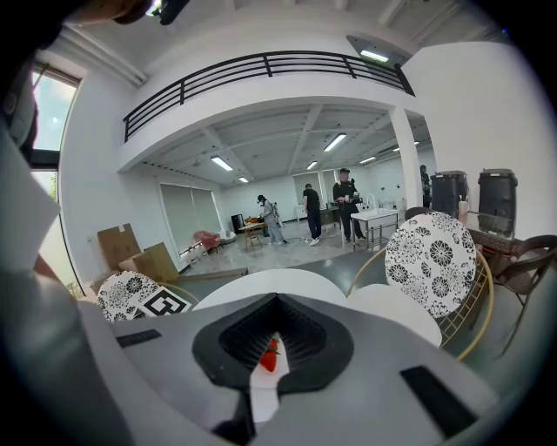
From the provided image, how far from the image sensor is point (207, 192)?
16.170ft

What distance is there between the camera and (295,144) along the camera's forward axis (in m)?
3.338

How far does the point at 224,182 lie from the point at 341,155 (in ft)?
16.345

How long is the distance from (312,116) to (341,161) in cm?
369.0

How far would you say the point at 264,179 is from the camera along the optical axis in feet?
16.919

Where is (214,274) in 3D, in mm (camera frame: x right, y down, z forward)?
(-1178, 851, 2164)

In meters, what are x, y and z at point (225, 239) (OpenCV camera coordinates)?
(-2.056, 0.431, 4.805)

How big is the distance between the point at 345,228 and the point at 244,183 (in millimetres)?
4206

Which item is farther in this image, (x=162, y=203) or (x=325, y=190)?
(x=325, y=190)

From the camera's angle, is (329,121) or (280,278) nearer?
(280,278)

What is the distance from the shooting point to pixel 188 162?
2828 mm

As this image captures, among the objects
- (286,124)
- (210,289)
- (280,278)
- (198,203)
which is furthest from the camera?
(198,203)

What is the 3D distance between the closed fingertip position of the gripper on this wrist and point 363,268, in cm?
60.8

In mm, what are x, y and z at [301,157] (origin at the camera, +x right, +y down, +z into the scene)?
(828, -2660, 4554)

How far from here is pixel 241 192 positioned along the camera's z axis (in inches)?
205.49

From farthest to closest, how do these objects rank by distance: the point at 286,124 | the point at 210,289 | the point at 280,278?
1. the point at 286,124
2. the point at 210,289
3. the point at 280,278

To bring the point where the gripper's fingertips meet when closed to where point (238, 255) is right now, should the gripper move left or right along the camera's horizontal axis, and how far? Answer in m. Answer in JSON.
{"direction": "left", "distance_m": 1.114}

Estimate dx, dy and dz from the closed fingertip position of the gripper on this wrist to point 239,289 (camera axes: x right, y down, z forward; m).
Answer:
(-0.139, 0.174, 0.339)

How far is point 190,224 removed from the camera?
3629 millimetres

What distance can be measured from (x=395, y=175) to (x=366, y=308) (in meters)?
6.408

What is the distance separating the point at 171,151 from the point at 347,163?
613.8 centimetres

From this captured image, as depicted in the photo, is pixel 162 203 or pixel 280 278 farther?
pixel 162 203

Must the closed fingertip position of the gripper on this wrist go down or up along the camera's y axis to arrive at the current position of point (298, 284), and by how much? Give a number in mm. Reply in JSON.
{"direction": "down", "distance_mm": 131}

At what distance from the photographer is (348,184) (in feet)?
8.016

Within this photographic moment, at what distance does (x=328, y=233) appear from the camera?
3743 mm

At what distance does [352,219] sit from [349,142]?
10.993 feet

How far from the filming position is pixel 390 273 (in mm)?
462
